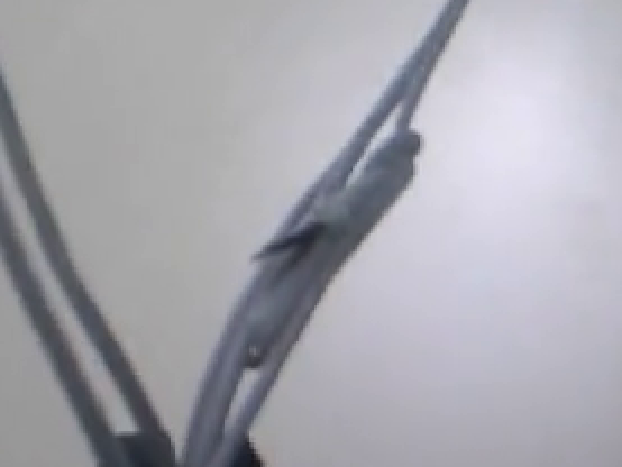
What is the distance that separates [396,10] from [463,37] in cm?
5.0

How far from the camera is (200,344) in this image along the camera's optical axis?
523 millimetres

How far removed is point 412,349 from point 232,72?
238mm

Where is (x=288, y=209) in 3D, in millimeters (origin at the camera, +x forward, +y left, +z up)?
(604, 12, 13)

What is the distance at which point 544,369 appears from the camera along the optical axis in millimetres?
547

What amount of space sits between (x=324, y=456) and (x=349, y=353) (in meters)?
0.063

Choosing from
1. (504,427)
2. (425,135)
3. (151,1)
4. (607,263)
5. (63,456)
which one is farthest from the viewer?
(151,1)

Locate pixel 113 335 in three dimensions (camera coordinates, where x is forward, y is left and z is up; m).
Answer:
(0.509, 0.092, -0.048)

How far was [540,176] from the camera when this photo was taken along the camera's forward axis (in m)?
0.658

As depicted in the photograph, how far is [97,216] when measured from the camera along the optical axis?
0.577 m

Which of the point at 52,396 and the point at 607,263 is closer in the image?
the point at 52,396

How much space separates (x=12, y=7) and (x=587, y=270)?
0.395 meters

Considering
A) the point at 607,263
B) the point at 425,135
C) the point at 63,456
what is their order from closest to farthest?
the point at 63,456
the point at 607,263
the point at 425,135

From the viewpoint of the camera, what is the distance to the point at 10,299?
0.526 m

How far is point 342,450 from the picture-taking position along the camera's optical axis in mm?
492

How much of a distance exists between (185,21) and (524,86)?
0.728 feet

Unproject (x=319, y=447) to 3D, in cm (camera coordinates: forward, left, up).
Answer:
(49.1, -0.4, -9.4)

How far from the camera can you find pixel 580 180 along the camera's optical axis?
2.163ft

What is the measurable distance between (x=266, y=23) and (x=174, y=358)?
0.303 meters

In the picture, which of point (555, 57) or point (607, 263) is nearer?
point (607, 263)

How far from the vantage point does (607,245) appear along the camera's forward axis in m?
0.621

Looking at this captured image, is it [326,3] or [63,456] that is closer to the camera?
[63,456]

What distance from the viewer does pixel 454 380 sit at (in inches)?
20.96
